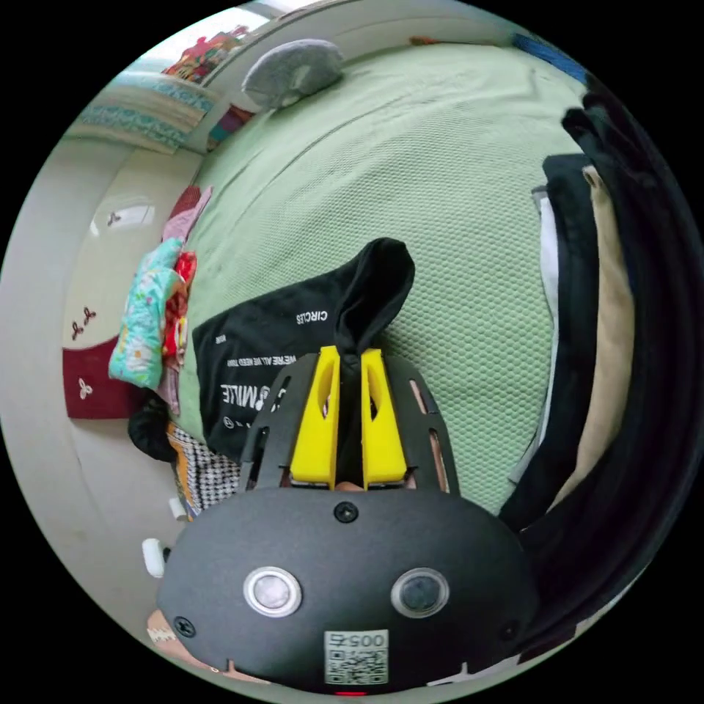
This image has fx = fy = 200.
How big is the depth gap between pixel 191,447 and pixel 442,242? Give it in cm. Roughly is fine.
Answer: About 41 centimetres further away.
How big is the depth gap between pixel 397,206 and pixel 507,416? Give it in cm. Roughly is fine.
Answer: About 6 centimetres further away.
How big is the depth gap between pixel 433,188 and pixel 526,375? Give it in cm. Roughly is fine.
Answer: About 4 centimetres further away.
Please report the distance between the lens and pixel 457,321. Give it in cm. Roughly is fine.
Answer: Around 18 centimetres.
